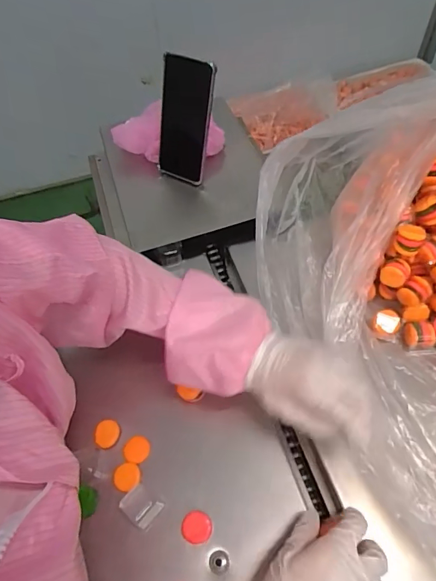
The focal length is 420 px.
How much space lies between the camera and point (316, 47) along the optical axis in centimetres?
135.8

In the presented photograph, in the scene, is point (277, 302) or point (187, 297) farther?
point (277, 302)

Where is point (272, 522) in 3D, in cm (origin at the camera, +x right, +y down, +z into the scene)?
(5.5, 23.2, 41.9)

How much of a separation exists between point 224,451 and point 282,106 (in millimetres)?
1290

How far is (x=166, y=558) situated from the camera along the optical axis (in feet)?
1.357

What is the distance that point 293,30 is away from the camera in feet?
4.098

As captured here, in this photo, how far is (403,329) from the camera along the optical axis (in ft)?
1.668

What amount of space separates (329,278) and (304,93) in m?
1.170

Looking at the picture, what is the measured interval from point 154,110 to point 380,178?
39.6cm

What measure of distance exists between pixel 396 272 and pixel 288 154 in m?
0.196

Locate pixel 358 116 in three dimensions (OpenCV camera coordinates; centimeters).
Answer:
(15.3, -19.0, 45.7)

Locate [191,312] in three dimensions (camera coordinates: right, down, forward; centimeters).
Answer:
(-2.6, 2.2, 41.1)

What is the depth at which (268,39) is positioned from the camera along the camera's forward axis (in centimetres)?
128.0

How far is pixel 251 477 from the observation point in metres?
0.446

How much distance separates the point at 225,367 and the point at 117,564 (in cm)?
22.8

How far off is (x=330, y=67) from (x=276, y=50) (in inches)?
9.85

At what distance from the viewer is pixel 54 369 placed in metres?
0.372

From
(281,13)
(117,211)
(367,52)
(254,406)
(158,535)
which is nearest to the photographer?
(158,535)

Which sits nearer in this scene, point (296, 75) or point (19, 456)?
point (19, 456)

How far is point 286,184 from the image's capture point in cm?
56.2

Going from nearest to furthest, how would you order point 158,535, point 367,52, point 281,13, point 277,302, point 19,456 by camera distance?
point 19,456 → point 158,535 → point 277,302 → point 281,13 → point 367,52

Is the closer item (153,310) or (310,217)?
(153,310)

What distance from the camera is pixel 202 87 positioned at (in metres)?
0.572
